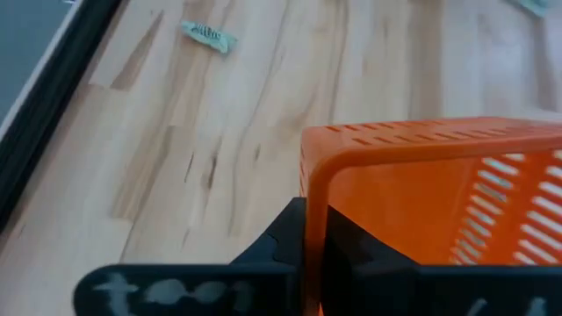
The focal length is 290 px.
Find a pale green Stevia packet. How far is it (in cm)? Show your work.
Position in the image: (221, 40)
Opposite edges: (181, 22), (232, 47)
Span in the image = √((232 - 181)² + (47 - 22)²) = 57 px
True span ≈ 5.6 cm
Distance = focal length · true span / span in the image = 290 · 5.6 / 57 = 28.5 cm
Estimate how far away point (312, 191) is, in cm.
7.4
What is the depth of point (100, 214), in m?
0.23
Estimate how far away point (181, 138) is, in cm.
26.0
